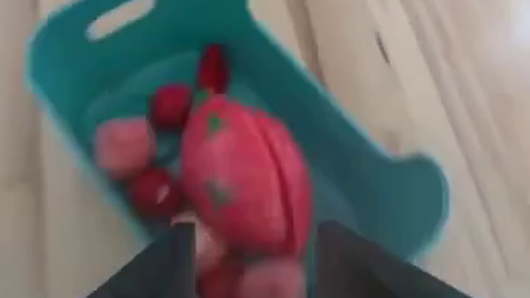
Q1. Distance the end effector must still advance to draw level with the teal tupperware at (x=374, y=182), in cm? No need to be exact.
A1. 9

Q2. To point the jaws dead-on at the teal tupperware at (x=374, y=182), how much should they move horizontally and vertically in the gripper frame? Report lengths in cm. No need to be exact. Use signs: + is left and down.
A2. [-5, 3]

